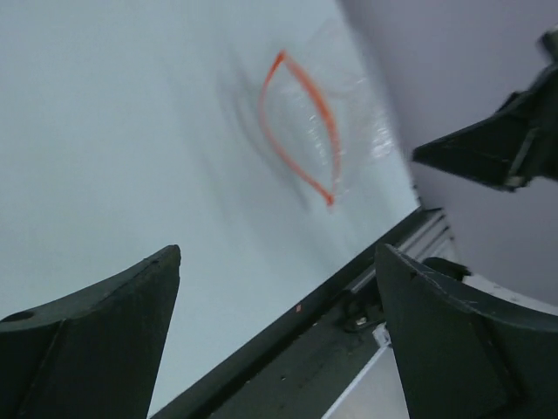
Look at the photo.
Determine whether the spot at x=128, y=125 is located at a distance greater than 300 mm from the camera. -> yes
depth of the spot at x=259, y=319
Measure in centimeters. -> 45
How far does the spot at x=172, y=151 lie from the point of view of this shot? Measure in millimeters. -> 417
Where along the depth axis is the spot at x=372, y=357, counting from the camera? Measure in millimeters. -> 559
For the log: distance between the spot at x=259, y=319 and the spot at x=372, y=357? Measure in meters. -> 0.24
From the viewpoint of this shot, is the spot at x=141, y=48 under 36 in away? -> yes
